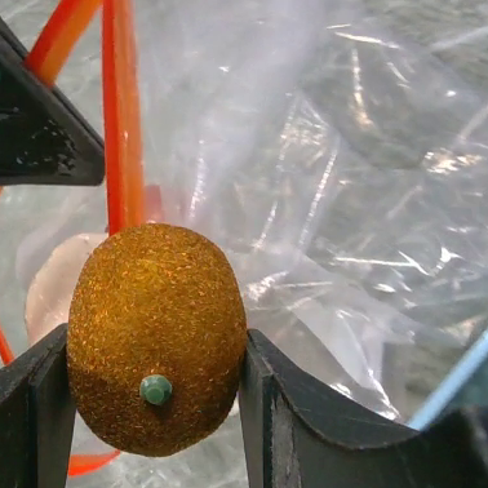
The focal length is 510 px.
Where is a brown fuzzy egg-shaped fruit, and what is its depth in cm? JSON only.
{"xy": [155, 311], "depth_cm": 11.3}
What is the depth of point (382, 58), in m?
0.360
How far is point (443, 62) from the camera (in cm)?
34.6
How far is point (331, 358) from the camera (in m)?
0.313
